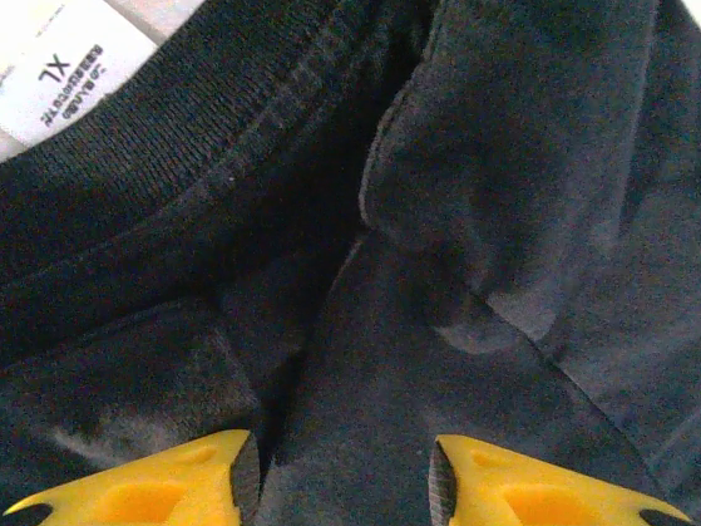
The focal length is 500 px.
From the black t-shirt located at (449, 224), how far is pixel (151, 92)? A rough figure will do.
3 inches
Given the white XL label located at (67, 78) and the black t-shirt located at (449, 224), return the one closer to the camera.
the white XL label
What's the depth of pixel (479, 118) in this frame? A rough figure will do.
4 inches
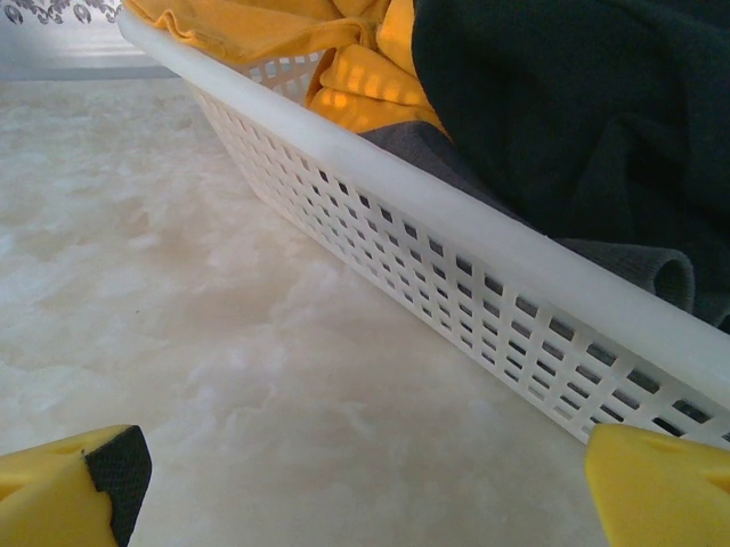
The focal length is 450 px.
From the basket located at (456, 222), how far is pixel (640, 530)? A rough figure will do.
3 inches
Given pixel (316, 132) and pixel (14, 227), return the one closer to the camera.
pixel (316, 132)
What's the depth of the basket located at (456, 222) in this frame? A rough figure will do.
4 inches
